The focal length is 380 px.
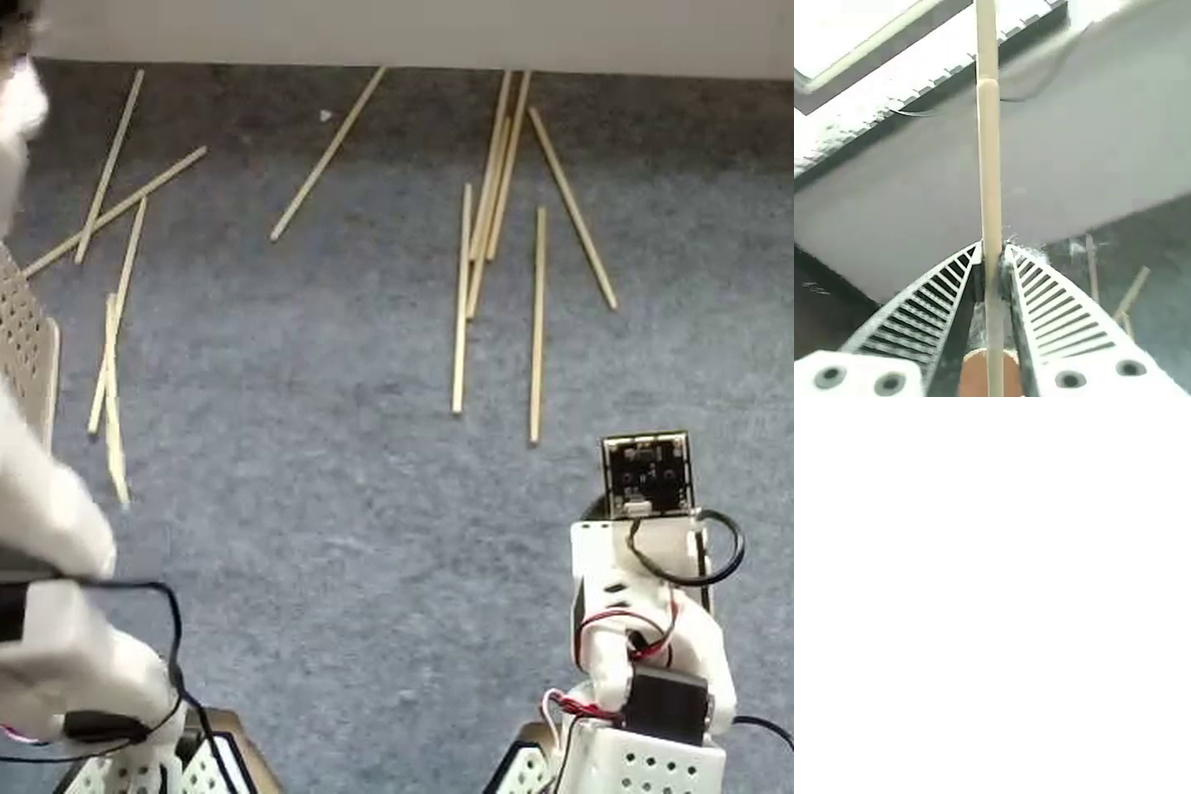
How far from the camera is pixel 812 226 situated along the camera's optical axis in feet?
1.849

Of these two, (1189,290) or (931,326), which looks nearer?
(931,326)

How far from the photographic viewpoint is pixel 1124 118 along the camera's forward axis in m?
0.446

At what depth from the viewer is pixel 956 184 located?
1.669 feet

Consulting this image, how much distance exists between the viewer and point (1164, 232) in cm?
52.5

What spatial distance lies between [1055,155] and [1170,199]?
0.186m

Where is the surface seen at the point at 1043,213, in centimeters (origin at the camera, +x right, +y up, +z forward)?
(7.5, -2.2, 55.1)

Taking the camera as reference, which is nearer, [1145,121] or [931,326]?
[931,326]

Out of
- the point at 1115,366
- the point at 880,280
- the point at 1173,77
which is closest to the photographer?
the point at 1115,366

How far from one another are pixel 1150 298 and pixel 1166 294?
0.064ft

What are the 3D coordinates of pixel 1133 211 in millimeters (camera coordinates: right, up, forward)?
(206, -19, 551)

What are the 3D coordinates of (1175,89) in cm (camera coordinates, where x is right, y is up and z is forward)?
(20.4, 12.1, 42.1)

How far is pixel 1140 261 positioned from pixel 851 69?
458 millimetres

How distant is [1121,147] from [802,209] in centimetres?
44.6

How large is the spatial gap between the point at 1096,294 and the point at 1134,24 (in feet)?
1.062

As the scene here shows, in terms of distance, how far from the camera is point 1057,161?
48.8 cm

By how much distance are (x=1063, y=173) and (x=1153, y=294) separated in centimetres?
18.7

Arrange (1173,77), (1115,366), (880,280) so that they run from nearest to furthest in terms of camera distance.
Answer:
1. (1115,366)
2. (1173,77)
3. (880,280)

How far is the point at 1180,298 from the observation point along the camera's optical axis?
450 millimetres

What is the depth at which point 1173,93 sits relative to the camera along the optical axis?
0.424 m

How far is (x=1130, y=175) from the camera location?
0.503 m

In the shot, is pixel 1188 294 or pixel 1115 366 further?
pixel 1188 294

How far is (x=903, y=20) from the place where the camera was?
459mm
